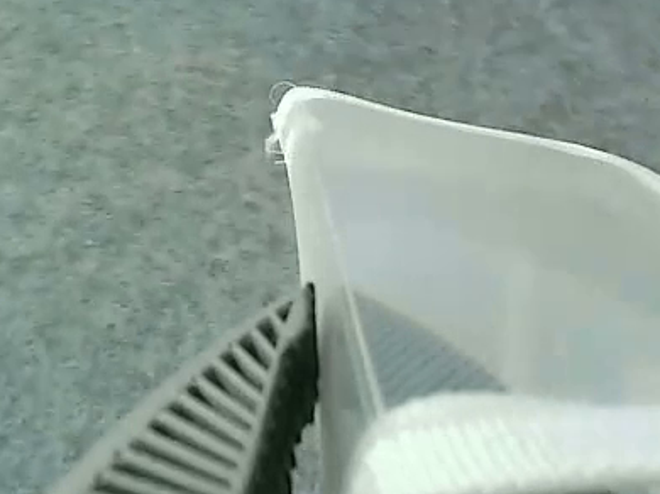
Operator: Find the distance between the spot at x=2, y=32 and the camera. Tell me briefly.
Robot: That's 322 millimetres.
Operator: Determine whether the spot at x=65, y=251 is located at a distance greater than 100 millimetres from the camera.
Robot: yes
Operator: Guess how far the spot at x=288, y=357 is from the lens. Tell me briefly.
Robot: It's 120 millimetres away.
Operator: The spot at x=227, y=68 is less than 200 millimetres from camera, true?
Robot: no
